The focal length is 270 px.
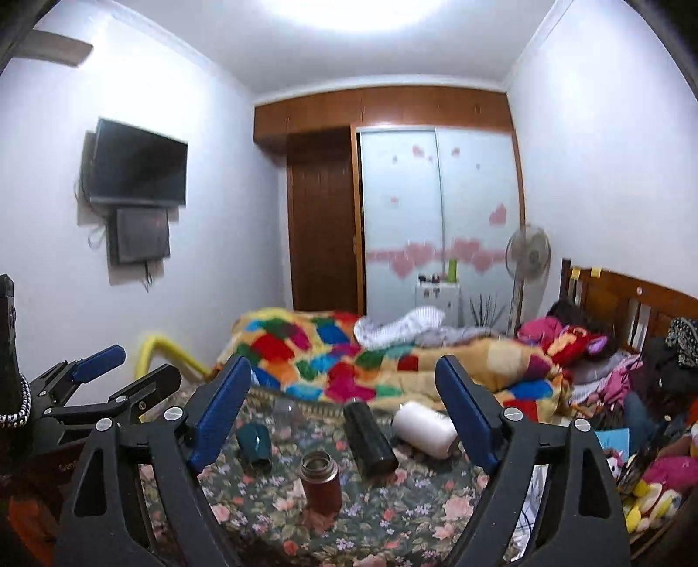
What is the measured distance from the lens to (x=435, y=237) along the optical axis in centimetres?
222.4

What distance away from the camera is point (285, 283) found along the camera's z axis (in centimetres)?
324.6

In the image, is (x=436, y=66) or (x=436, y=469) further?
(x=436, y=66)

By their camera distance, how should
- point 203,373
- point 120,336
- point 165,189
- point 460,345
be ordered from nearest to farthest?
point 460,345
point 120,336
point 165,189
point 203,373

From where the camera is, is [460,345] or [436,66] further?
[436,66]

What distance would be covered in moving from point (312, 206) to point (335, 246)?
54.1 centimetres

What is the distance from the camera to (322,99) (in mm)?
2145

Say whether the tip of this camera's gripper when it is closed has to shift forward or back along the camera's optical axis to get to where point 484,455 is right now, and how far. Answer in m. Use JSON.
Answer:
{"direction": "back", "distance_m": 0.061}

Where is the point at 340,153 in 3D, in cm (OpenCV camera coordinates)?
(0.4, -155.1, 282.8)

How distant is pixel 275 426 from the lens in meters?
0.531

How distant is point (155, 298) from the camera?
1.322 m

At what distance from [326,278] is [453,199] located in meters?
1.662

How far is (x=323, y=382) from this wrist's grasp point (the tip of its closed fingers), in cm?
88.7

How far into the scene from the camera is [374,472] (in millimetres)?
404

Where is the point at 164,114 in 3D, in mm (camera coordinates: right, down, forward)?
(-1117, -1111, 1173)

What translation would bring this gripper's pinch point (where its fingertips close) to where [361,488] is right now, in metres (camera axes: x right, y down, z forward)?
(0.038, 0.322, 0.256)

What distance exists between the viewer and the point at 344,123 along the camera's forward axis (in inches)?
84.85

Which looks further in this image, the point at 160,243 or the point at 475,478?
the point at 160,243

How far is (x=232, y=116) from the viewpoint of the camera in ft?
6.315

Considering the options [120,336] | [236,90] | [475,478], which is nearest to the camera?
[475,478]

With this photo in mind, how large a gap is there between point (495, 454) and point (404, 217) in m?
2.351

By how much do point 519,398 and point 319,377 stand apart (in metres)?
0.722

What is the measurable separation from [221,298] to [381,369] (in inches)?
60.07

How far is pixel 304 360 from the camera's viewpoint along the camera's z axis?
1063mm

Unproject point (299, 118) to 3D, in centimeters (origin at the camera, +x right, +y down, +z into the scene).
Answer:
(-39.0, -164.4, 222.7)

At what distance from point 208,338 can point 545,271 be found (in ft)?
8.616

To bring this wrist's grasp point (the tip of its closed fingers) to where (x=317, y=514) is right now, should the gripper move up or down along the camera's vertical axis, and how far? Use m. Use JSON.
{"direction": "down", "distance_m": 0.340}
